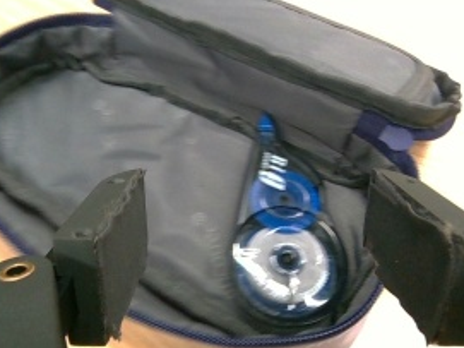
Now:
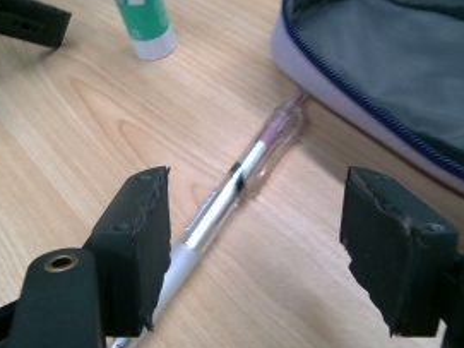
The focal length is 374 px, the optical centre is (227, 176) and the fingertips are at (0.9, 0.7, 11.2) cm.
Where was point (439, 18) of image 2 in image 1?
[135, 93]
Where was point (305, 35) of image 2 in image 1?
out of view
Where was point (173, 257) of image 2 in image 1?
out of view
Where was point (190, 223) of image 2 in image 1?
out of view
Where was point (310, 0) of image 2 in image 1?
[10, 86]
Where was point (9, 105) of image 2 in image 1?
out of view
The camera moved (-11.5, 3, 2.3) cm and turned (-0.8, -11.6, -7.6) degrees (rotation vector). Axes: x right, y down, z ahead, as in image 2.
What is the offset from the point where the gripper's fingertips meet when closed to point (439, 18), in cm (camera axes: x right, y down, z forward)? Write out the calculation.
Match in image 1: (135, 93)
Lens distortion: small
Corrected for the turn = (135, 93) rotated by (0.8, 11.6, 7.6) degrees = (224, 83)
Shift in x = 224 - 439 = -215 px
Pixels from centre = 224 - 227 = -3 px
Depth = (focal length * move right - pixels from centre * move ahead) / shift = (374 * (-11.5) - (-3) * 2.3) / (-215) = (-4301 - (-6.9)) / (-215) = -4294.1 / (-215) = 20.0 cm
Right of the camera ~ 11.5 cm
Down from the camera ~ -8.6 cm
From the fingertips = (right, down, depth) - fingertips = (11.5, -8.6, 20.0) - (0.9, 0.7, 11.2) = (10.6, -9.3, 8.8) cm
Between the fingers? no
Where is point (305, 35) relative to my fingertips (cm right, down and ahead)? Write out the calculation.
Match in image 1: out of view, so can't triangulate
Depth by eye ~ 18.4 cm
Right of the camera = (x - centre x) * depth / focal length = (305 - 227) * 18.4 / 374 = 3.8 cm
Down from the camera = (y - centre y) * depth / focal length = (35 - 176) * 18.4 / 374 = -6.9 cm
From the fingertips = (right, down, depth) - fingertips = (3.8, -6.9, 18.4) - (0.9, 0.7, 11.2) = (2.9, -7.6, 7.2) cm
Between the fingers? no
